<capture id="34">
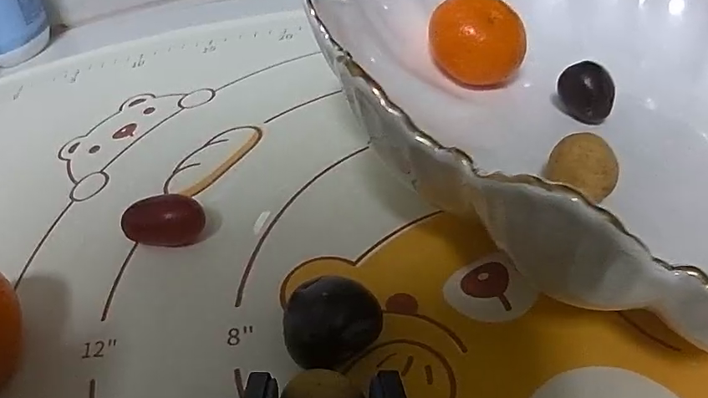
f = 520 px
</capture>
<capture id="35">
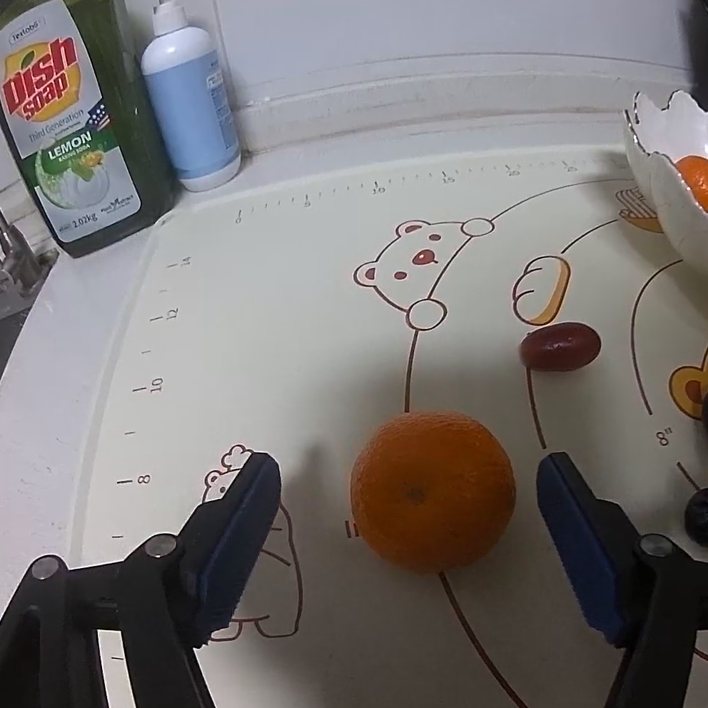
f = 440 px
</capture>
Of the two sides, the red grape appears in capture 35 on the right.
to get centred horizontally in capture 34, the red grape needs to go right.
